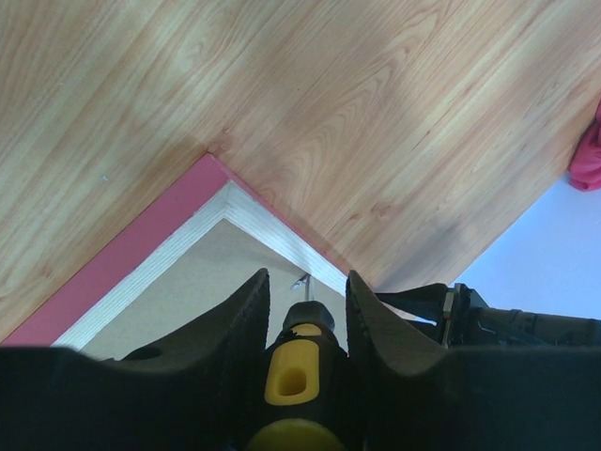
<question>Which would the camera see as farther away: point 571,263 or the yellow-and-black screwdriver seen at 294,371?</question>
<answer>Point 571,263.</answer>
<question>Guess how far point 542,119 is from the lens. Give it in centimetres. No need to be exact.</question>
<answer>39 cm.</answer>
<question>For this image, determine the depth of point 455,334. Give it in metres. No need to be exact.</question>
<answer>0.37 m.</answer>
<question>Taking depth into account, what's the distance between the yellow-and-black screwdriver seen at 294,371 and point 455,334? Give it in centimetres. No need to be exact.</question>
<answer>33 cm.</answer>
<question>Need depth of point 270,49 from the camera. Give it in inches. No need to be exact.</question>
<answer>6 in.</answer>
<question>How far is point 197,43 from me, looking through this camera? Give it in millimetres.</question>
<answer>135 mm.</answer>
